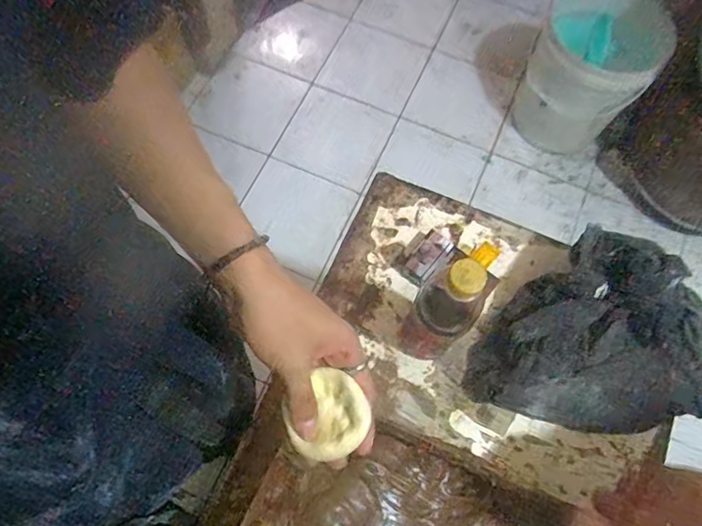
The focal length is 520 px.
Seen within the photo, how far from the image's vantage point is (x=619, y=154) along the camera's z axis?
5.281 feet

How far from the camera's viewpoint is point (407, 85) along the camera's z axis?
181.6 centimetres

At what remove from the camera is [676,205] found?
5.212ft

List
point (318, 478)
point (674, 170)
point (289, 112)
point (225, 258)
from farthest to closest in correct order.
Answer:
point (289, 112), point (674, 170), point (318, 478), point (225, 258)

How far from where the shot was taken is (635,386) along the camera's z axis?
531 mm

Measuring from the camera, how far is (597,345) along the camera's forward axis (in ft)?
1.799

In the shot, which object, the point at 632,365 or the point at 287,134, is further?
the point at 287,134

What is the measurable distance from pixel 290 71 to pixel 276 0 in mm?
323

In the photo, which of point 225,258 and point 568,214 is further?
point 568,214

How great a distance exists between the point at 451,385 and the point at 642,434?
19.9 centimetres

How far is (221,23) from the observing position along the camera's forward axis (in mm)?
1835

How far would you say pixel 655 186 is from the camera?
1594mm

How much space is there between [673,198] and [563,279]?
4.296 feet

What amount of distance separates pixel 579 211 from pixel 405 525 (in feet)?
4.537

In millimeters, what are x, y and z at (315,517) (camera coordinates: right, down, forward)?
(-32, 231, 472)

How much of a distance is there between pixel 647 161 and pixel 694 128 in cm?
17.1

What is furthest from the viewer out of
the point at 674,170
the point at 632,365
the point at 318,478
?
the point at 674,170

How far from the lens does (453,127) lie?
5.957 ft

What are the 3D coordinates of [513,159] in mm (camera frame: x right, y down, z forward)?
(536, -342, 1721)

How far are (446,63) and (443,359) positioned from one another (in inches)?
63.24

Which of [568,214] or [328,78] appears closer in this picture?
[568,214]

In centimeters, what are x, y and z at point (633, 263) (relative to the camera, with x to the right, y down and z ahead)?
(30.6, 0.1, 56.5)

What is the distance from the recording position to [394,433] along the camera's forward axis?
1.631 ft
